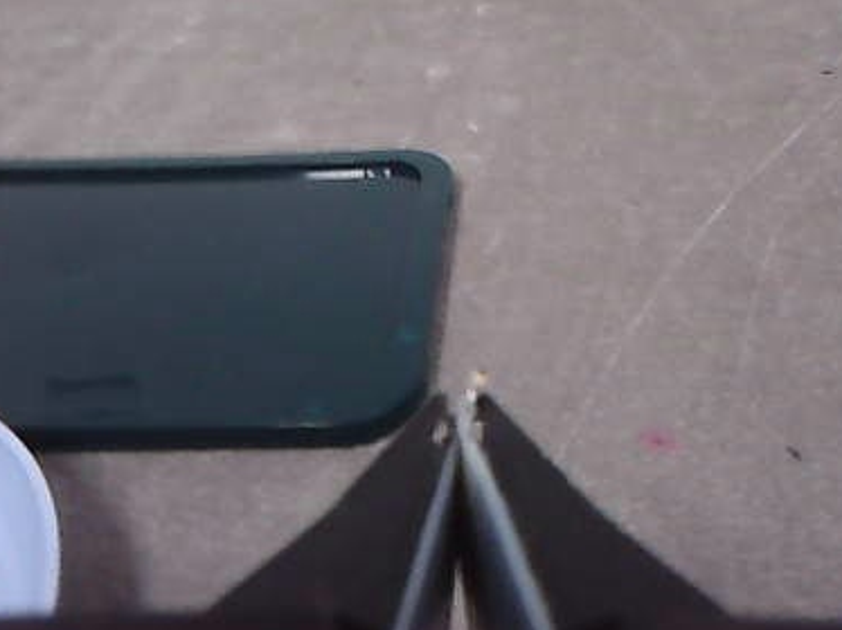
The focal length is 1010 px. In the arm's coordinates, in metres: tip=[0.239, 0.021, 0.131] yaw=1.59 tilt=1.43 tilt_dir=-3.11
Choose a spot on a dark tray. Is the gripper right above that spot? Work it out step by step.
Dark tray: pixel (104, 293)
Spot straight below the gripper: below the picture
Offset right in the picture ≈ -0.129 m
Offset up in the picture ≈ 0.206 m
Picture right, in the arm's axes = (cos(yaw), sin(yaw)) = (cos(1.59), sin(1.59)) = (-0.019, 1.000)
Picture up, in the arm's axes = (-sin(yaw), cos(yaw)) = (-1.000, -0.019)
Move = offset right × picture right + offset up × picture up = -0.129 × (-0.019, 1.000) + 0.206 × (-1.000, -0.019) = (-0.204, -0.133) m
New position = tip + move = (0.239, 0.021) + (-0.204, -0.133) = (0.035, -0.112) m
Length of the move = √((-0.204)² + (-0.133)²) = 0.244 m
Lined up (within 0.02 m)? 0.244 ≥ 0.02, so no
